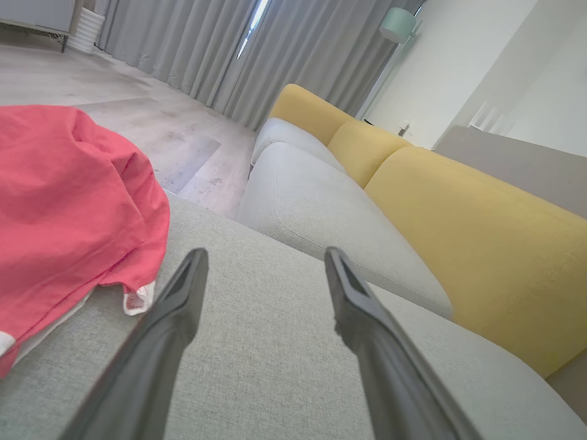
> Distance of point (40, 363) relative to point (55, 291) in cm? Tell me briefly.
Just about 4.4cm.
> Distance of the garment at (7, 214) relative to point (109, 154) in cm? Tell me briefly.
Just about 9.1cm.
> Distance of point (581, 188) relative to point (476, 245) in cm? Tell me briefly.
Just about 48.2cm.
> Distance of point (454, 54) relative to point (524, 60) in cm? Tell me briefly.
Just about 55.1cm.
> Identify whichever of point (109, 154) and point (55, 291) lies farther from the camera. Answer in a sentence.
My answer is point (109, 154).
